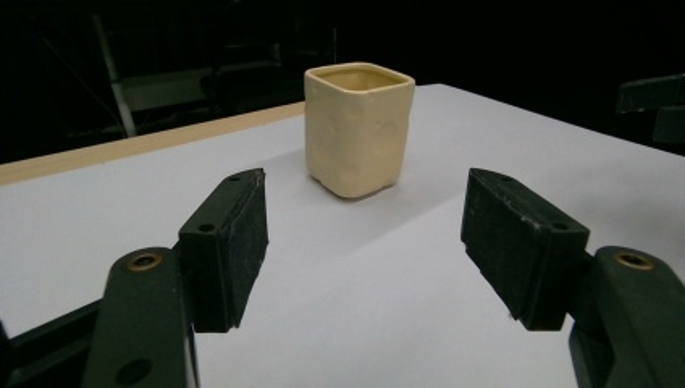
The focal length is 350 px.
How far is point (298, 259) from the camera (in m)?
0.277
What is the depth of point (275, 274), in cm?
26.3
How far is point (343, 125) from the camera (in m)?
0.299
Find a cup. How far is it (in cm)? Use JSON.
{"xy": [357, 92], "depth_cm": 28.1}
